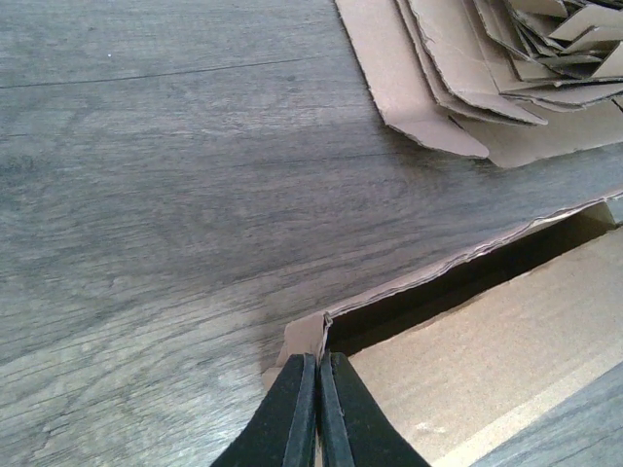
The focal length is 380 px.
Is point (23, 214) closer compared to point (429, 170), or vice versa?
point (23, 214)

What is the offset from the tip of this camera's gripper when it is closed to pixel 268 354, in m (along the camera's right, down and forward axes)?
(-0.027, 0.030, 0.115)

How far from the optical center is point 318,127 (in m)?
0.26

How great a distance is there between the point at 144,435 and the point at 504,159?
0.28 metres

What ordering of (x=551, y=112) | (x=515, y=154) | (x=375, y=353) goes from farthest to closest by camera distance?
1. (x=551, y=112)
2. (x=515, y=154)
3. (x=375, y=353)

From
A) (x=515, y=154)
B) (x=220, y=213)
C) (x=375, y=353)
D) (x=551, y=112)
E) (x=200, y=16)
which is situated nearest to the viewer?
(x=375, y=353)

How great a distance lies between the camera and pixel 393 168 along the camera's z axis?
26.4cm

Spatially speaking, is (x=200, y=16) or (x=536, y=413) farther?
(x=200, y=16)

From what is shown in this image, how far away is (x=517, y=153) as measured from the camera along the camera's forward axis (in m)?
0.28

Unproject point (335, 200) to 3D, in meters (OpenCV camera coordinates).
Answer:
(0.013, -0.023, 0.246)

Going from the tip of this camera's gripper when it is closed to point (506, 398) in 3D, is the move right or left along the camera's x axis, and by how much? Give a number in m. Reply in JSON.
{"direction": "right", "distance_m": 0.068}

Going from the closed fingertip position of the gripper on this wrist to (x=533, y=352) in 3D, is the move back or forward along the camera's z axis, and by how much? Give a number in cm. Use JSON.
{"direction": "forward", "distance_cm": 5.0}

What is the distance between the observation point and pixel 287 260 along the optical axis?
0.23m

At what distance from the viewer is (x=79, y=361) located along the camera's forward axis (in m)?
0.18

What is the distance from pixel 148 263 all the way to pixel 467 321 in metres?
0.16

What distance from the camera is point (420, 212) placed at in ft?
0.85

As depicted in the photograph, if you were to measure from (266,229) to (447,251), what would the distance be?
0.12 metres

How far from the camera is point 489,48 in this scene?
309mm

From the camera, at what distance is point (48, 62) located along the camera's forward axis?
0.22 metres

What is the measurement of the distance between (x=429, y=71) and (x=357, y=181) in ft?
0.36

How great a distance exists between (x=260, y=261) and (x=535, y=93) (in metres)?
0.24

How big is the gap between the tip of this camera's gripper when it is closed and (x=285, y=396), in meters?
0.03

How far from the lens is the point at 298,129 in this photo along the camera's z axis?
25.2 cm

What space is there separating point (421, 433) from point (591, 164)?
1.005 feet

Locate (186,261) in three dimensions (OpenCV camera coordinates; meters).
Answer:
(-0.071, 0.013, 0.211)

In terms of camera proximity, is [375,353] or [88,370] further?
[88,370]

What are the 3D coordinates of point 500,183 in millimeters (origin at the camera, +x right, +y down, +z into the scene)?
(140, -41, 287)
